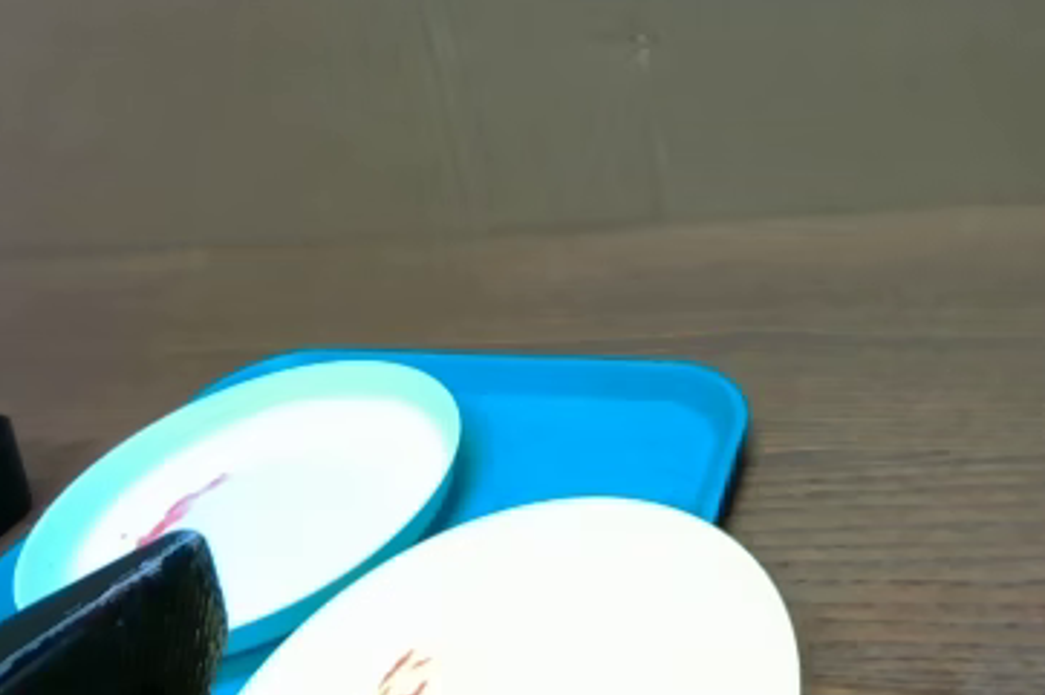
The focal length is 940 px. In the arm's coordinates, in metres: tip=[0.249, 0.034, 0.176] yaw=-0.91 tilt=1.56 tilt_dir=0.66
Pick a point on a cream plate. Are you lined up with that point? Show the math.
Cream plate: pixel (590, 635)
Where the gripper would land if it went straight down: below the picture
Offset right in the picture ≈ -0.052 m
Offset up in the picture ≈ 0.155 m
Picture right, in the arm's axes = (cos(yaw), sin(yaw)) = (cos(-0.91), sin(-0.91)) = (0.614, -0.790)
Picture up, in the arm's axes = (-sin(yaw), cos(yaw)) = (0.790, 0.614)
Move = offset right × picture right + offset up × picture up = -0.052 × (0.614, -0.790) + 0.155 × (0.790, 0.614) = (0.091, 0.136) m
Target = tip + move = (0.249, 0.034) + (0.091, 0.136) = (0.340, 0.170) m
Length of the move = √(0.091² + 0.136²) = 0.164 m
Lined up (within 0.02 m)? 0.164 ≥ 0.02, so no
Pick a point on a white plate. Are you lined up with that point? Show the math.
White plate: pixel (243, 488)
Where the gripper would land if it went straight down: below the picture
Offset right in the picture ≈ -0.229 m
Offset up in the picture ≈ 0.271 m
Picture right, in the arm's axes = (cos(yaw), sin(yaw)) = (cos(-0.91), sin(-0.91)) = (0.614, -0.790)
Picture up, in the arm's axes = (-sin(yaw), cos(yaw)) = (0.790, 0.614)
Move = offset right × picture right + offset up × picture up = -0.229 × (0.614, -0.790) + 0.271 × (0.790, 0.614) = (0.073, 0.347) m
Target = tip + move = (0.249, 0.034) + (0.073, 0.347) = (0.322, 0.381) m
Length of the move = √(0.073² + 0.347²) = 0.355 m
Lined up (within 0.02 m)? 0.355 ≥ 0.02, so no
